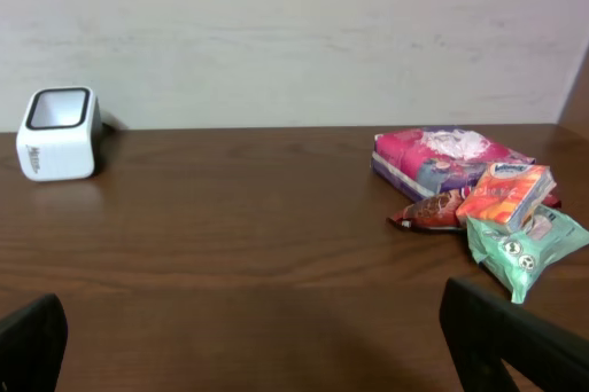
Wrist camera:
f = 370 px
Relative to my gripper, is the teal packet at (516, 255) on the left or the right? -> right
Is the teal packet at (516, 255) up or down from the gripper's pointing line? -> down
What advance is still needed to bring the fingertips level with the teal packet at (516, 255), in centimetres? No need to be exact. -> 18
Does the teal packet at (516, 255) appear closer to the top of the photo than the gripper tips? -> yes
